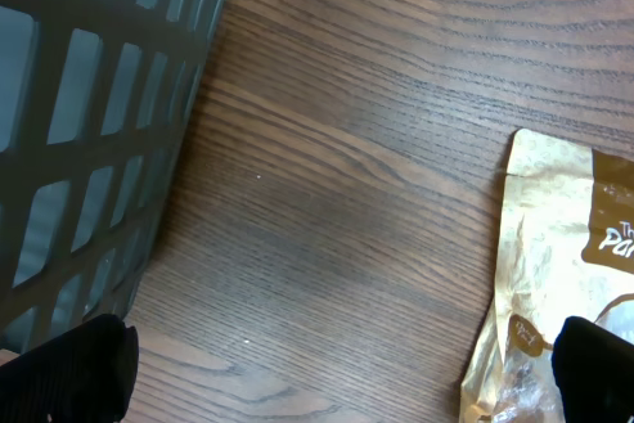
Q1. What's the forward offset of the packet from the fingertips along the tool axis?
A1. 4.9 inches.

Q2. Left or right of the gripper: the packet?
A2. Right.

